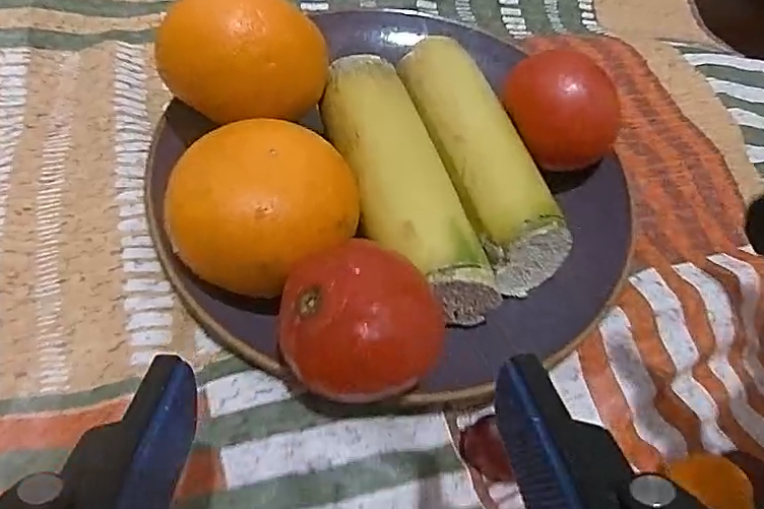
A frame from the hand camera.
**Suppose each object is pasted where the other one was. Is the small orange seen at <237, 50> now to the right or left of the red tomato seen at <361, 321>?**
Right.

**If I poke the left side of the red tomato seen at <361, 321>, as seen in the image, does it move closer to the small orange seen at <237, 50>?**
No.

